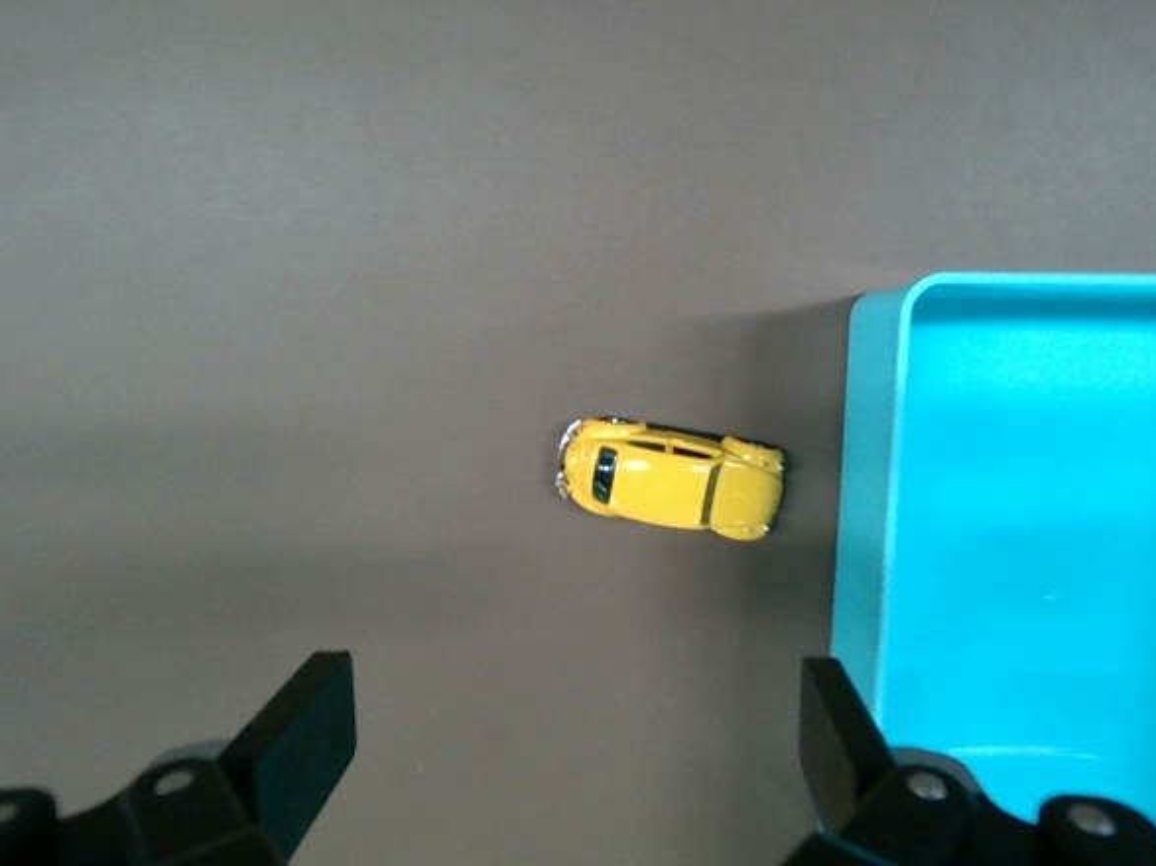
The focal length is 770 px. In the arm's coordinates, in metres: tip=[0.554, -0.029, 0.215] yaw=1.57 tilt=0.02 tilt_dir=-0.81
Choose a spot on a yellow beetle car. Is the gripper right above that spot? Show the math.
Yellow beetle car: pixel (672, 477)
Spot straight below the gripper: (613, 472)
Gap right in the image ≈ 0.027 m
Gap up in the image ≈ -0.002 m
Image right, in the arm's axes = (cos(yaw), sin(yaw)) = (cos(1.57), sin(1.57)) = (0.001, 1.000)
Image up, in the arm's axes = (-sin(yaw), cos(yaw)) = (-1.000, 0.001)
Move = gap right * image right + gap up * image up = 0.027 * (0.001, 1.000) + (-0.002) * (-1.000, 0.001) = (0.002, 0.027) m
New position = tip + move = (0.554, -0.029) + (0.002, 0.027) = (0.556, -0.002) m
Length of the move = sqrt(0.002^2 + 0.027^2) = 0.027 m
Lined up (within 0.02 m)? 0.027 >= 0.02, so no
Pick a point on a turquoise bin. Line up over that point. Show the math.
Turquoise bin: pixel (1048, 624)
Spot straight below the gripper: (613, 472)
Gap right in the image ≈ 0.224 m
Gap up in the image ≈ -0.092 m
Image right, in the arm's axes = (cos(yaw), sin(yaw)) = (cos(1.57), sin(1.57)) = (0.001, 1.000)
Image up, in the arm's axes = (-sin(yaw), cos(yaw)) = (-1.000, 0.001)
Move = gap right * image right + gap up * image up = 0.224 * (0.001, 1.000) + (-0.092) * (-1.000, 0.001) = (0.092, 0.224) m
New position = tip + move = (0.554, -0.029) + (0.092, 0.224) = (0.646, 0.195) m
Length of the move = sqrt(0.092^2 + 0.224^2) = 0.242 m
Lined up already (within 0.02 m)? 0.242 >= 0.02, so no
